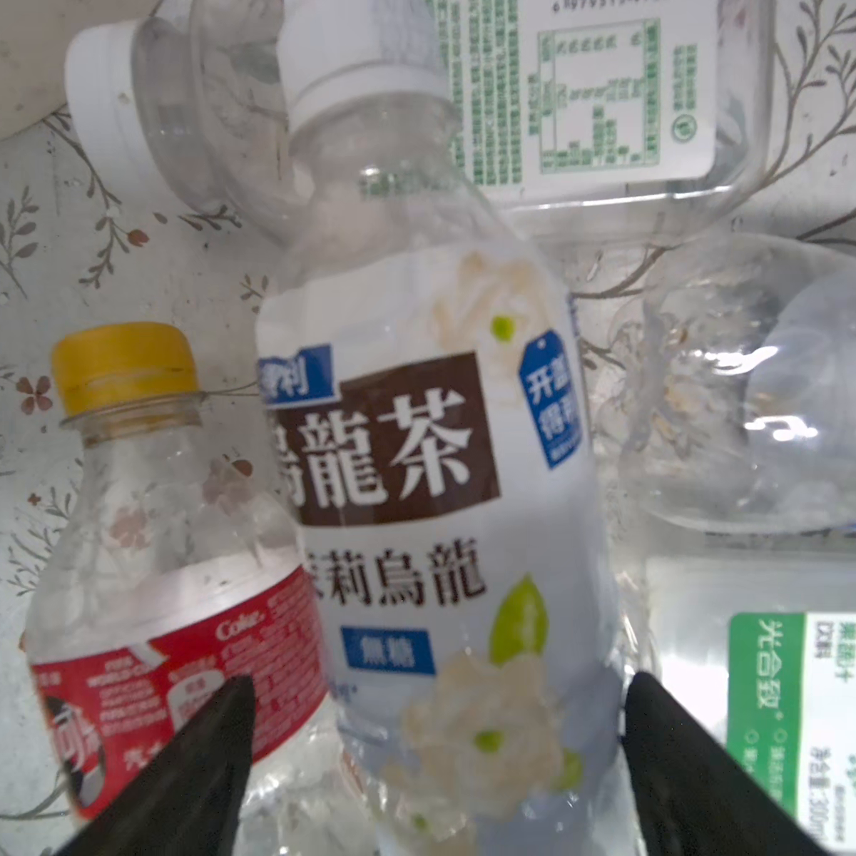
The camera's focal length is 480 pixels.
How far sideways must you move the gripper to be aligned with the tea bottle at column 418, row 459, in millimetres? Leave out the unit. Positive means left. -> 3
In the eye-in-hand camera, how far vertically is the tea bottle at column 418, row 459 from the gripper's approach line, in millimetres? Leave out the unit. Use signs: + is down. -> -52
